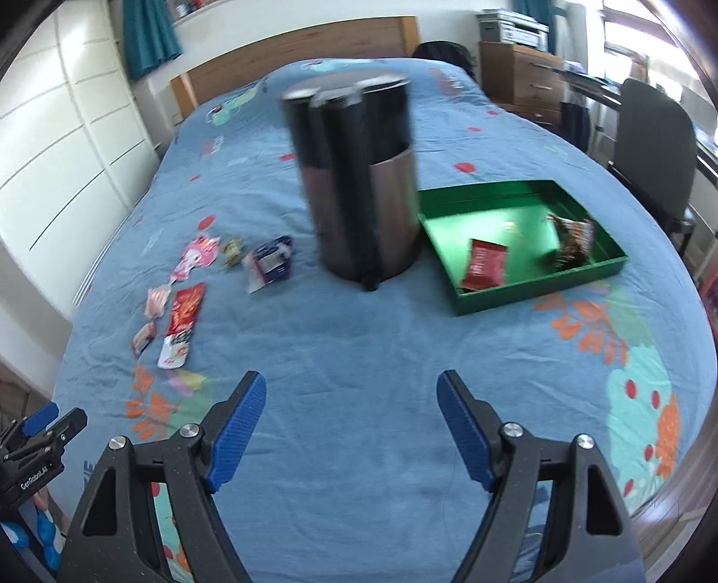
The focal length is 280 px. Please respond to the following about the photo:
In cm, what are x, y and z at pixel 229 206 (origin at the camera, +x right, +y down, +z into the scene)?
(-25.8, -19.9, 52.6)

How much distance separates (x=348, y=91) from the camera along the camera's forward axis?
15.2 centimetres

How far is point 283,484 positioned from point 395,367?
15.7 centimetres

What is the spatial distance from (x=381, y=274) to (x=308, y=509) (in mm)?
269

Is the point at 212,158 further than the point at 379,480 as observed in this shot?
Yes

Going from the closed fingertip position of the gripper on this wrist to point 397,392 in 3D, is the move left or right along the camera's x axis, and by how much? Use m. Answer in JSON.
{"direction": "right", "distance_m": 0.043}

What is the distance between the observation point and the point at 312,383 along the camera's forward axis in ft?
0.877

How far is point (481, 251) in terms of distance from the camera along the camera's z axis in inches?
12.82

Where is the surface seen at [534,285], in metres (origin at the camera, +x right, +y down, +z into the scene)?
(0.207, -0.016, 0.262)

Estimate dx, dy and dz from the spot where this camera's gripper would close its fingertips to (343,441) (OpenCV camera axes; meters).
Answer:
(-0.008, 0.092, 0.098)

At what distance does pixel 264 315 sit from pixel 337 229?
13.9cm

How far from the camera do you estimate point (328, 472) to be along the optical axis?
0.211 m

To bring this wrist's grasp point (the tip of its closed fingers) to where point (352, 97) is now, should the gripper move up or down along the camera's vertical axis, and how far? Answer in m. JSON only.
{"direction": "up", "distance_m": 0.169}

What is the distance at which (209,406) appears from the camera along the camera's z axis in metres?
0.268

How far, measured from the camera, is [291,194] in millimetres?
501

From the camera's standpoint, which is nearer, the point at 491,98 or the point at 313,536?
the point at 313,536

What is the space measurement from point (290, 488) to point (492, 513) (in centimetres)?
22.2

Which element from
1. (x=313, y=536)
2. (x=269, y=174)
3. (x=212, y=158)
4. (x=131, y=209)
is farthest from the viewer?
(x=131, y=209)

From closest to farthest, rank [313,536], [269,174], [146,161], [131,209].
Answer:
1. [313,536]
2. [269,174]
3. [131,209]
4. [146,161]

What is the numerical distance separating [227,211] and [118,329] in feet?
1.075

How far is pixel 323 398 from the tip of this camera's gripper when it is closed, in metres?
0.142

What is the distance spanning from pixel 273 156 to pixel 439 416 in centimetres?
74.2

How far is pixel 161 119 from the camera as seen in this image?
4.149ft

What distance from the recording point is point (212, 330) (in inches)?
13.14

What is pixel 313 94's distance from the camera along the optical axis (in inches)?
7.02

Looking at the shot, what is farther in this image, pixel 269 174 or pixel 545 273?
pixel 269 174

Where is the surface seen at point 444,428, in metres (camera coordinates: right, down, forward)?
(0.083, 0.115, 0.219)
